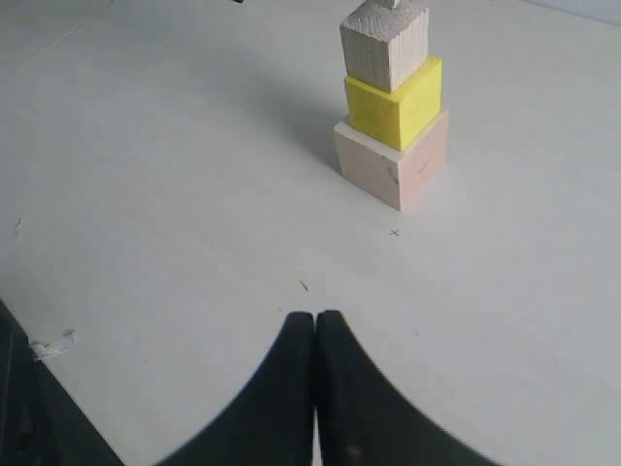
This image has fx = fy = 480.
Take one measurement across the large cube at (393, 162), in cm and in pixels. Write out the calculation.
True size ≈ 11.1 cm
Opposite edges: (339, 167), (445, 158)
Size in the image = √((445 - 339)² + (167 - 158)²) = 106 px
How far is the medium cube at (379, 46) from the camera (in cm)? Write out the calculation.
True size ≈ 6.8 cm
Opposite edges: (343, 46), (428, 46)
Size in the image = 428 - 343 = 85 px
Distance = focal length × true size / size in the image = 480 × 6.8 / 85 = 38.4 cm
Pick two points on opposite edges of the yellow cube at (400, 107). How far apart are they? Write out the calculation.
True size ≈ 8.6 cm
Opposite edges: (348, 119), (441, 98)
Size in the image = √((441 - 348)² + (119 - 98)²) = 95 px
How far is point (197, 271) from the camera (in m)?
0.510
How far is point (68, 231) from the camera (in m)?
0.577
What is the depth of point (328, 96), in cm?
62.0
